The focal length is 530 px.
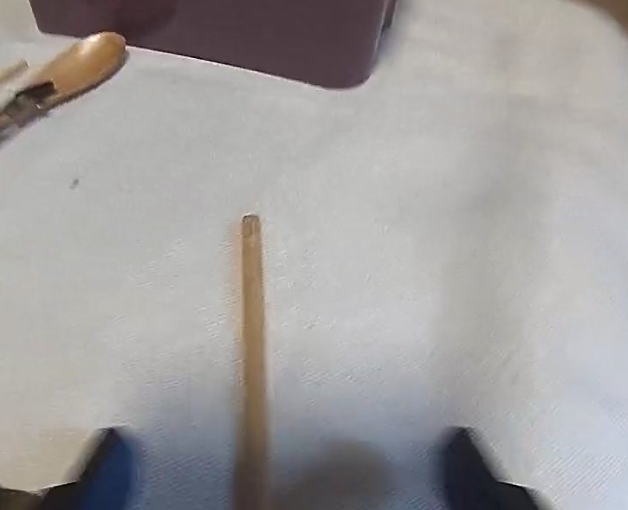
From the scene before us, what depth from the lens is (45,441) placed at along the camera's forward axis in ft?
0.40

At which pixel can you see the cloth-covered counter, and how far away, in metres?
(462, 244), 0.172 metres

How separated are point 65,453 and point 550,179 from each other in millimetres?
191

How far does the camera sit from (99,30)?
0.751 ft

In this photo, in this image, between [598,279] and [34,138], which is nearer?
[598,279]

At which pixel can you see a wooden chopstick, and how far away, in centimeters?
[252, 400], 13.6 centimeters

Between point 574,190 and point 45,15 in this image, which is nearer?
point 574,190

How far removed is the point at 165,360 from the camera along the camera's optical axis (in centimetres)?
14.0

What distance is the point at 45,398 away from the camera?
0.421 ft

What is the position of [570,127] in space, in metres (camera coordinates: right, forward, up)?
(0.116, 0.216, 0.059)

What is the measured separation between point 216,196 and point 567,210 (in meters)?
0.13

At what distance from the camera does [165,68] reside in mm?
223

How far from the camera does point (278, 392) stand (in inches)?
5.42

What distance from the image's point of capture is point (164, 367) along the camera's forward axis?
139 mm

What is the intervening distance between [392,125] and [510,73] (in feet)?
0.28

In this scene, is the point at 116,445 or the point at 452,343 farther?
the point at 452,343

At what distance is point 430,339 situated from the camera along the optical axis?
5.91 inches

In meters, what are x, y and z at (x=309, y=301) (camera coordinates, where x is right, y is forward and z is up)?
(-0.001, 0.156, -0.014)

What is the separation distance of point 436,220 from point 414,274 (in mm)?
25
